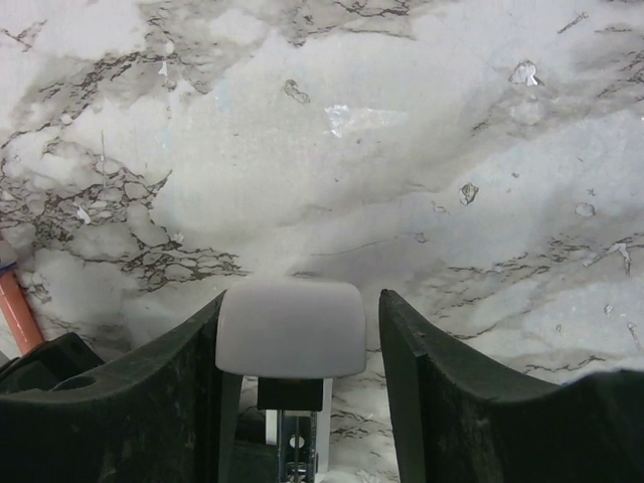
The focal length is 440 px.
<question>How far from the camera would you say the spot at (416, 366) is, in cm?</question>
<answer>about 8.3 centimetres</answer>
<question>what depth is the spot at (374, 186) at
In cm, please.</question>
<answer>about 17.7 centimetres</answer>
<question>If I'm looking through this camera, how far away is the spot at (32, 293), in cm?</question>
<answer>about 24.4 centimetres</answer>
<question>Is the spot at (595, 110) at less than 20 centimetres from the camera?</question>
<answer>yep</answer>
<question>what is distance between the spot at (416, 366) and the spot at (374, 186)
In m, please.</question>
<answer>about 0.104 metres</answer>
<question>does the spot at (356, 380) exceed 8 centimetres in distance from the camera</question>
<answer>yep</answer>
